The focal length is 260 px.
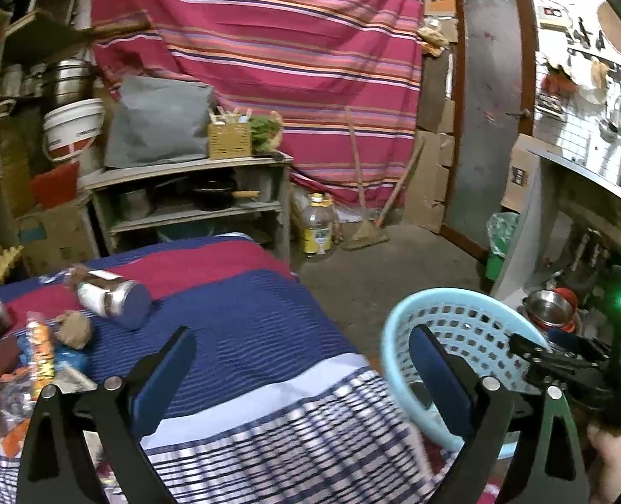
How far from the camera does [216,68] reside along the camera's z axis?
3.184 feet

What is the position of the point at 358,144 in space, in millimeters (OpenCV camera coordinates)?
(292, -642, 1484)

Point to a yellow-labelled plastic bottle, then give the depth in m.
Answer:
[317, 227], 1.320 m

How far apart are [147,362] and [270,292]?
25.9 cm

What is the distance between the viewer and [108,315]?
0.778 ft

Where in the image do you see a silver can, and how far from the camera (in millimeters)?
(111, 297), 235 millimeters

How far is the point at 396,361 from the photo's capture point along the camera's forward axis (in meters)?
0.229

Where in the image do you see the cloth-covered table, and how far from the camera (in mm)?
[258, 334], 271 mm

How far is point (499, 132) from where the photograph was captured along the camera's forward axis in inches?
45.11

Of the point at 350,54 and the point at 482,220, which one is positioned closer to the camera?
the point at 350,54

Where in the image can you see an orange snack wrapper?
[40, 351]

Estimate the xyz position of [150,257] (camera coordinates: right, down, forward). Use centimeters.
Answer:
(-25.7, 0.8, 37.1)

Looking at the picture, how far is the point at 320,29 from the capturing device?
1026 millimetres

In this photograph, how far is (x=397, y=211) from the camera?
1804 mm

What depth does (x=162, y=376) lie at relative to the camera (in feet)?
0.239

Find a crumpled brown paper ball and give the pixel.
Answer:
[75,328]

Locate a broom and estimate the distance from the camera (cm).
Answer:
(365, 227), 159.2 cm

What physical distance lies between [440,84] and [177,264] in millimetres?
1883

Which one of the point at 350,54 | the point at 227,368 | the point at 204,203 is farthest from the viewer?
the point at 350,54

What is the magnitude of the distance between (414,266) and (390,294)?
1.064 ft

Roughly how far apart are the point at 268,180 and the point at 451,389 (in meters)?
1.007

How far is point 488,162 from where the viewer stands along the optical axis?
1285 mm

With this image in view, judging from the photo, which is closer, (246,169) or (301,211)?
(246,169)
